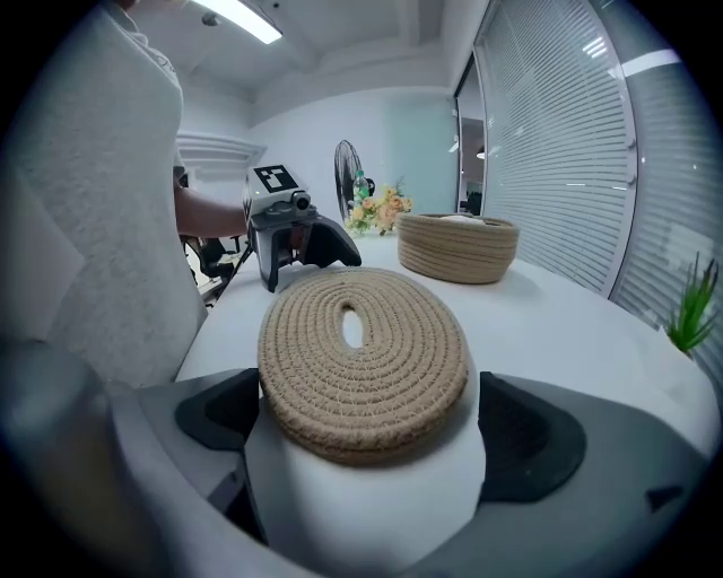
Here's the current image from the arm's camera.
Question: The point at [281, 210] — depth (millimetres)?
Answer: 206 millimetres.

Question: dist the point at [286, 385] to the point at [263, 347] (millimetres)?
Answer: 34 millimetres.

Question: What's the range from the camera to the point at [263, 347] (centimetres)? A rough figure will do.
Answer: 10 centimetres.

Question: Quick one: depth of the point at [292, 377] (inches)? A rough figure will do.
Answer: 3 inches.

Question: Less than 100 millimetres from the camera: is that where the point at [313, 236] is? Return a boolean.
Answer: False

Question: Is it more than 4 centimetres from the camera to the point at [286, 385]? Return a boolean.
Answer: True

